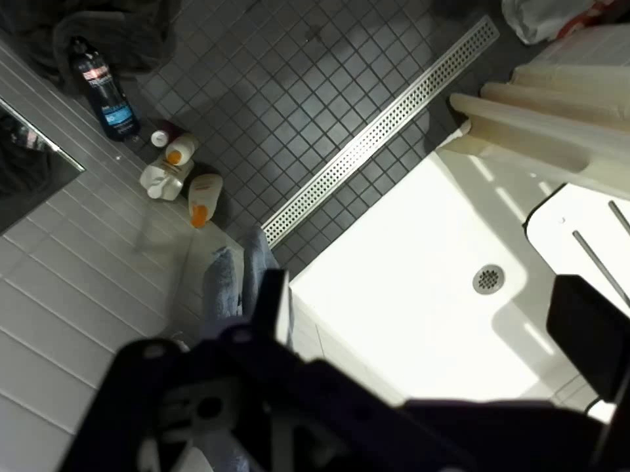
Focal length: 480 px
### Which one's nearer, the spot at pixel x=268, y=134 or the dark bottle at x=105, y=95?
the dark bottle at x=105, y=95

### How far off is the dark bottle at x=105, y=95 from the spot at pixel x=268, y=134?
~0.39m

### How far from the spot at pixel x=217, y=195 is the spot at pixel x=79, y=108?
~0.35m

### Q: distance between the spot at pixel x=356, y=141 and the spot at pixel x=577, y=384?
~1.08m

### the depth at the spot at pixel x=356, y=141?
~1.29m

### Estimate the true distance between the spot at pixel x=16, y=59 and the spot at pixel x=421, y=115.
~0.93m

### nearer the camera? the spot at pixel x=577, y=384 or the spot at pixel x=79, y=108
the spot at pixel x=79, y=108

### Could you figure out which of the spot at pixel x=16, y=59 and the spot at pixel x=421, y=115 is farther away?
the spot at pixel x=421, y=115

